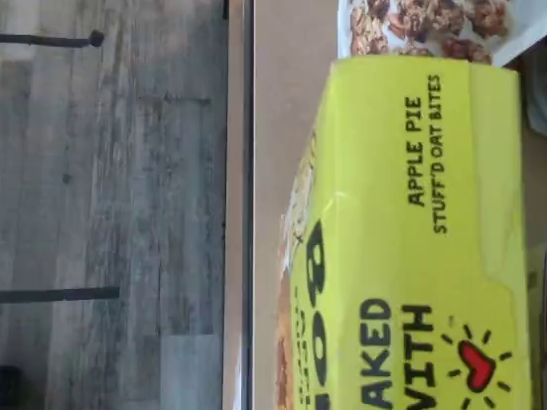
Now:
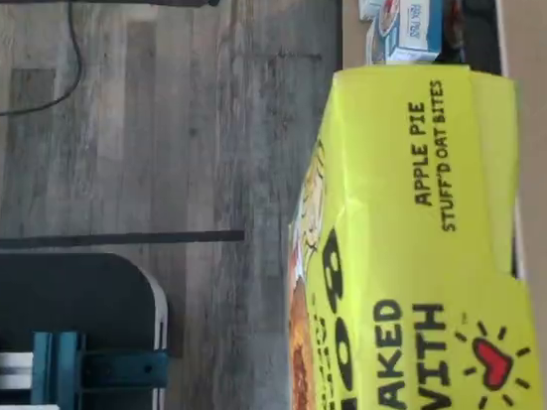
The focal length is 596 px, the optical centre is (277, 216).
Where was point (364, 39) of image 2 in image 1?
hidden
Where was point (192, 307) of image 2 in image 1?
[55, 373]
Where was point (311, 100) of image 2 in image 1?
[198, 146]
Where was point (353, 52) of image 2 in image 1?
[239, 97]
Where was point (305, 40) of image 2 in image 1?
[193, 84]
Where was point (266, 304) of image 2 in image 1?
[140, 368]
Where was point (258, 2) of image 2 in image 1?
[145, 44]
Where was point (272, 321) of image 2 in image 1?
[146, 387]
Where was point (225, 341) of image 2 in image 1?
out of view
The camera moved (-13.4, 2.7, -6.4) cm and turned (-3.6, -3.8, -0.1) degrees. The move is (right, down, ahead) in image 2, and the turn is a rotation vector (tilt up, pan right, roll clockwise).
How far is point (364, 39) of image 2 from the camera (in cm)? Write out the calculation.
Match in image 1: hidden, so can't triangulate
Estimated depth ≈ 107.6 cm
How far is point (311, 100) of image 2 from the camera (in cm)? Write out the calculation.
Match in image 1: (198, 146)
Lens distortion: small
With the camera's turn undone = (198, 146) rotated by (3.6, 3.8, 0.1) degrees = (238, 108)
Shift in x = 238 - 311 = -73 px
Pixels from centre = 238 - 277 = -39 px
Depth = (focal length · move right - pixels from centre · move ahead) / shift = (596 · (-13.4) - (-39) · (-6.4)) / (-73) = (-7986.4 - 249.6) / (-73) = -8236 / (-73) = 112.8 cm
